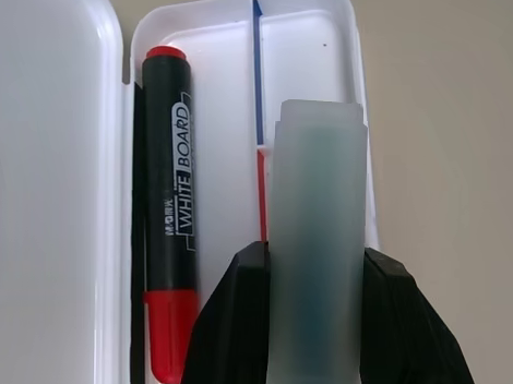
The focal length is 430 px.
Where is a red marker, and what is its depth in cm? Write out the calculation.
Pixel: (170, 253)
Edges: (147, 216), (193, 215)
Size in pixels = √((193 − 147)² + (216 − 215)²) = 46 px
Physical size ≈ 1.6 cm
Distance from the camera = focal length × physical size ÷ size in pixels = 430 × 1.6 ÷ 46 = 15.0 cm
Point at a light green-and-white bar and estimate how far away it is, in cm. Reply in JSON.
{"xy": [314, 177], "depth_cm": 10.9}
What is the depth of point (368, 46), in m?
0.16
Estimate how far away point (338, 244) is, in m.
0.11
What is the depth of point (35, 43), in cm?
13.7
